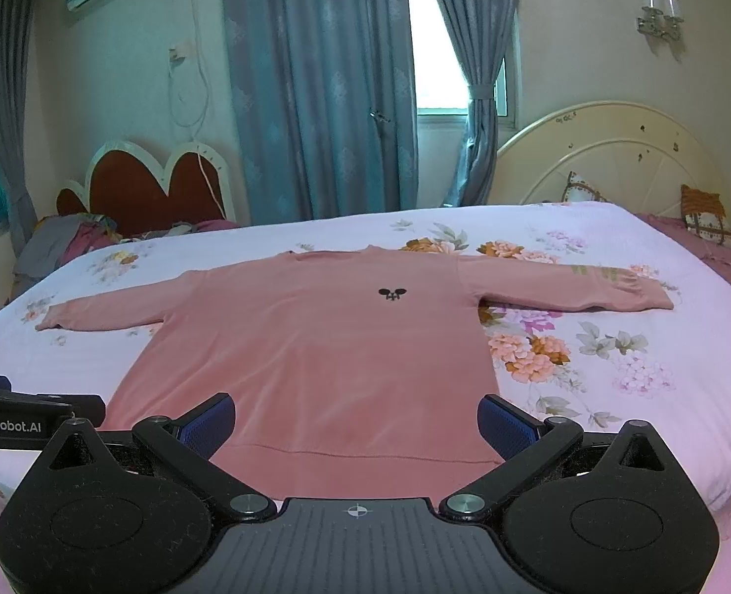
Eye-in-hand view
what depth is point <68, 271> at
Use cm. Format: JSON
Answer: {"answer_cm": 85.6}
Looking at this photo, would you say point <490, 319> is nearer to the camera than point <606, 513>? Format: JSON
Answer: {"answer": false}
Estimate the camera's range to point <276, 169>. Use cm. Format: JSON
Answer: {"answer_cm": 165.8}
